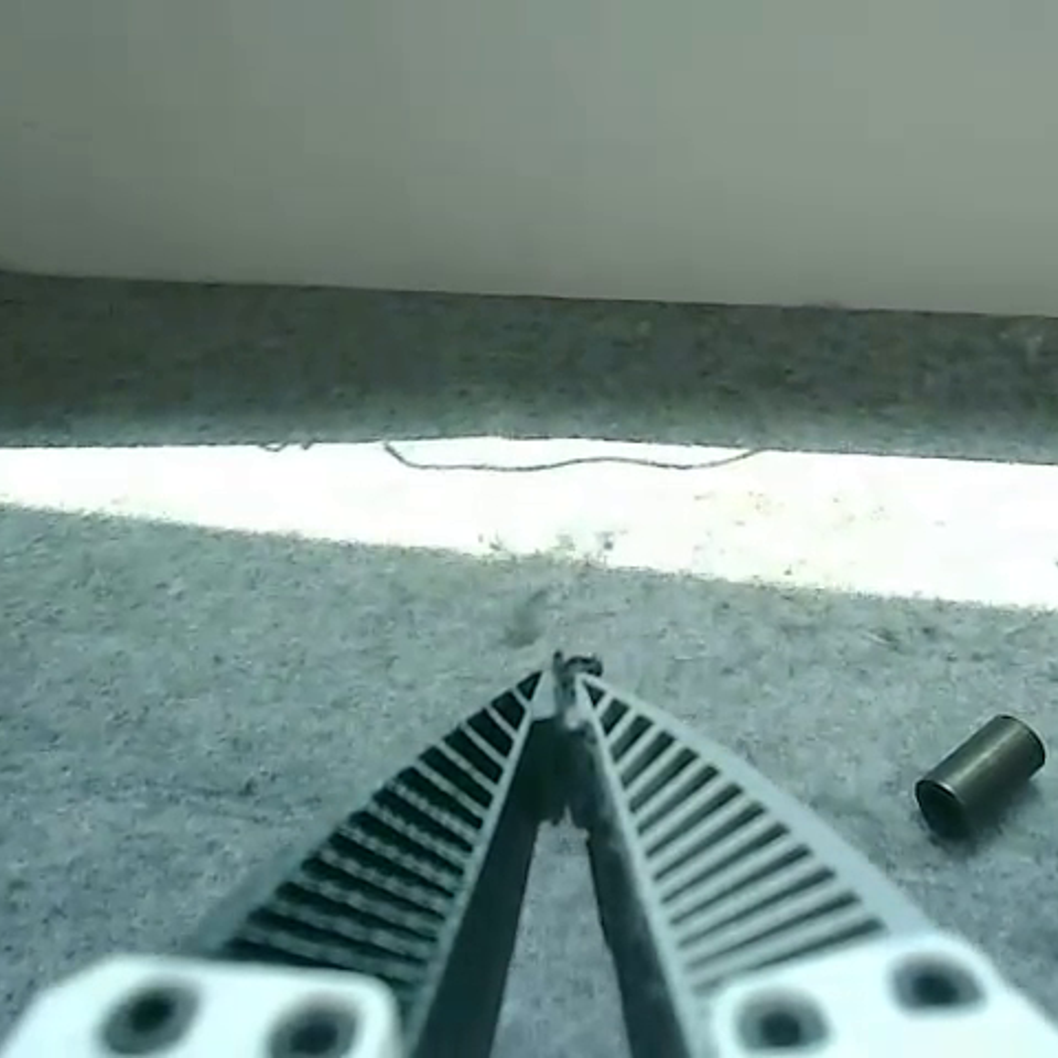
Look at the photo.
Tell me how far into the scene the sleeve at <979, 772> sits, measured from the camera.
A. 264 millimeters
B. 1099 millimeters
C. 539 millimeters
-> A.
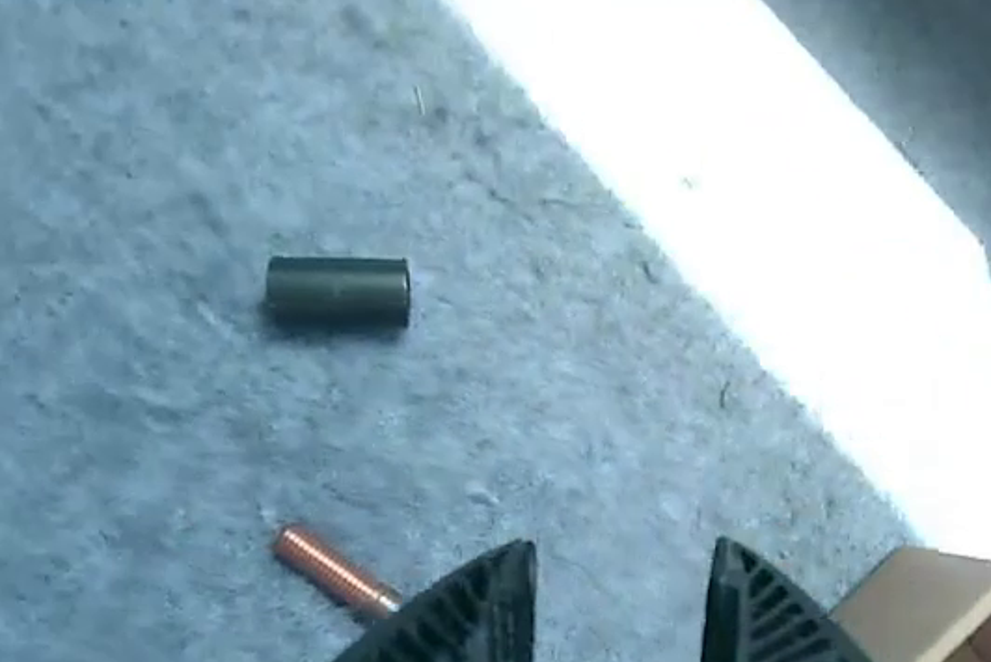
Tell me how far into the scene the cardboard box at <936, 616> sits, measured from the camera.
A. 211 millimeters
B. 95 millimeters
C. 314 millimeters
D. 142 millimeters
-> A.
